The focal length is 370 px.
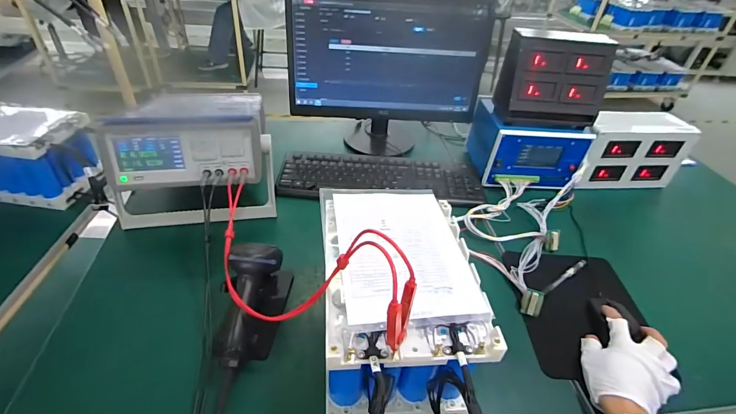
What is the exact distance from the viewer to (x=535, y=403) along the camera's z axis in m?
0.496

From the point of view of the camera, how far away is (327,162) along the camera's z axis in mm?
828

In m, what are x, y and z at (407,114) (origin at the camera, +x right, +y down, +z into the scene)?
(0.094, -0.219, 0.888)

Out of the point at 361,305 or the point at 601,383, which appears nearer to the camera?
the point at 361,305

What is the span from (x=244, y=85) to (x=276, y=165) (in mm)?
1879

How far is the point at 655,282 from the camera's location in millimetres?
1068

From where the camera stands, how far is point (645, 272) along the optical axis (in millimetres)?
1091

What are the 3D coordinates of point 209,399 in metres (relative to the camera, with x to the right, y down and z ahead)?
(-0.187, 0.229, 0.443)

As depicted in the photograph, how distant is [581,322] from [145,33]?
2594 mm

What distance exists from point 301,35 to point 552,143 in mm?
571

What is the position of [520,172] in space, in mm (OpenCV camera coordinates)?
(332, -74, 814)

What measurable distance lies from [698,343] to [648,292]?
0.171 m

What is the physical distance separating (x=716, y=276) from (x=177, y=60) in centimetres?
273.2

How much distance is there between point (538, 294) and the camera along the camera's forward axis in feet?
1.871

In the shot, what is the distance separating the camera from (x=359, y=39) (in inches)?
31.45

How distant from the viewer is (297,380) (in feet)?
1.622

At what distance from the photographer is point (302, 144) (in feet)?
3.011

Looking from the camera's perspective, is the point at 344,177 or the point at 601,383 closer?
the point at 601,383

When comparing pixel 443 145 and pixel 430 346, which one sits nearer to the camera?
pixel 430 346

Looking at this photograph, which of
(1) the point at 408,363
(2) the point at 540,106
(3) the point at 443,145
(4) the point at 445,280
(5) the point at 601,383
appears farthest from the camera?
(3) the point at 443,145

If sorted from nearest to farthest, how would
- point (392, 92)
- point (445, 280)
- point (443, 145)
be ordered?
point (445, 280) → point (392, 92) → point (443, 145)

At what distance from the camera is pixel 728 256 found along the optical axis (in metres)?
0.925

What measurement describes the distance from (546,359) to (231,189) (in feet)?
1.706
